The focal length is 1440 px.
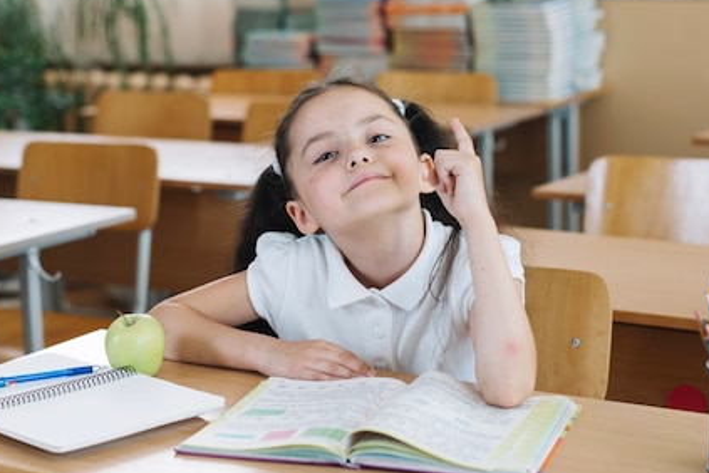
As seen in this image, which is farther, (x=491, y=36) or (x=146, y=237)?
(x=491, y=36)

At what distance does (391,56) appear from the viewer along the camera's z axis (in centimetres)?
508

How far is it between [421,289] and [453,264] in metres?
0.05

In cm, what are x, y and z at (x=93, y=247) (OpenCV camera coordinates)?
(-69, 3, 380)

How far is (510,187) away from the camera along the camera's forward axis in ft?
17.0

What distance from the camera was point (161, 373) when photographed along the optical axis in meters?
1.78

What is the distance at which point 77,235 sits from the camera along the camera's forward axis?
291 centimetres

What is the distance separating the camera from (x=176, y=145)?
4.11 m

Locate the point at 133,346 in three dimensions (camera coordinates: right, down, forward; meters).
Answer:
(-0.26, 0.13, 1.70)

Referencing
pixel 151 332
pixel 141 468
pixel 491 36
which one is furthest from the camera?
pixel 491 36

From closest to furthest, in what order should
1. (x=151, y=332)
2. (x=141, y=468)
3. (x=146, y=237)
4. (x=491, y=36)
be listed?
(x=141, y=468)
(x=151, y=332)
(x=146, y=237)
(x=491, y=36)

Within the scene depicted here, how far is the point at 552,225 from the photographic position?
172 inches

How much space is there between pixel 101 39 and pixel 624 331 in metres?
4.13

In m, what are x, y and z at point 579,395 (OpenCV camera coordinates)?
(0.28, 0.20, 1.82)

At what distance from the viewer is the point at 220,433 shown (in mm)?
1482

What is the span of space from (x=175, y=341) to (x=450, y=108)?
2.93 meters

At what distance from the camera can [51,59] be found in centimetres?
580

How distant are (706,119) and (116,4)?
223cm

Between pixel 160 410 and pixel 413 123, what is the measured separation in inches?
25.5

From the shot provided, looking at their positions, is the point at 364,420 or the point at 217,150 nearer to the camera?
the point at 364,420

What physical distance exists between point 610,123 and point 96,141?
2.09 meters

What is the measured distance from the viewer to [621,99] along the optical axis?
511 centimetres

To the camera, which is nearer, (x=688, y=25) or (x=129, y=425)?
(x=129, y=425)
